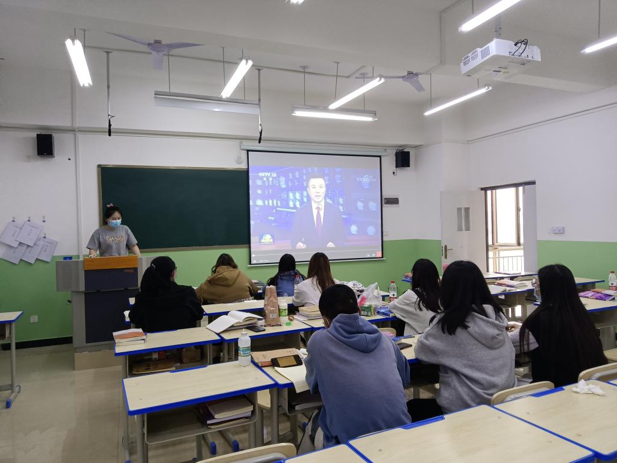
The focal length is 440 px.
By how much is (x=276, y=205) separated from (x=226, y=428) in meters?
5.11

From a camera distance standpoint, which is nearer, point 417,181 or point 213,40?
point 213,40

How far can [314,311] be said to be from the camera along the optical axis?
3.78m

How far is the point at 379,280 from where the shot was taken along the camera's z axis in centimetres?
807

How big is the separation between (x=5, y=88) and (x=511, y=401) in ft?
21.4

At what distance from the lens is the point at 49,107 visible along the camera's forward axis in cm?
573

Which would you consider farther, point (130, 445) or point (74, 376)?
point (74, 376)

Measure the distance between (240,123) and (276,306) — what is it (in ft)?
13.3

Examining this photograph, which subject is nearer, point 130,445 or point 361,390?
point 361,390

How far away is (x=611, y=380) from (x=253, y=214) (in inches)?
215

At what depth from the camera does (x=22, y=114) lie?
5613 millimetres

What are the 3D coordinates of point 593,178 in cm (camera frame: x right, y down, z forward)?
(384, -72, 588)

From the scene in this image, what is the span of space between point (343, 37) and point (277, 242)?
3652 mm

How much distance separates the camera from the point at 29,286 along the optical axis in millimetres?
5863

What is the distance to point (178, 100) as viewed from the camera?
17.0 feet

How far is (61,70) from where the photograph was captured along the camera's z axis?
5805 mm

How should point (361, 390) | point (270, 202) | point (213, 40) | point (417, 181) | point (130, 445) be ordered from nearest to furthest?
point (361, 390) → point (130, 445) → point (213, 40) → point (270, 202) → point (417, 181)

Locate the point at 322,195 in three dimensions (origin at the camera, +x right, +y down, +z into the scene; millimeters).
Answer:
(248, -628, 7625)

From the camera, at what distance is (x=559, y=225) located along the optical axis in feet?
20.8

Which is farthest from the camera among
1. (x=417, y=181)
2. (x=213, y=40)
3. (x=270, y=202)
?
(x=417, y=181)

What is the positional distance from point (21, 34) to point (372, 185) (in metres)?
5.59

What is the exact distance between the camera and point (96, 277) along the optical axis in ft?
16.4

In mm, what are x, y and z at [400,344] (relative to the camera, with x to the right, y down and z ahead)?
(609, 749, 2885)
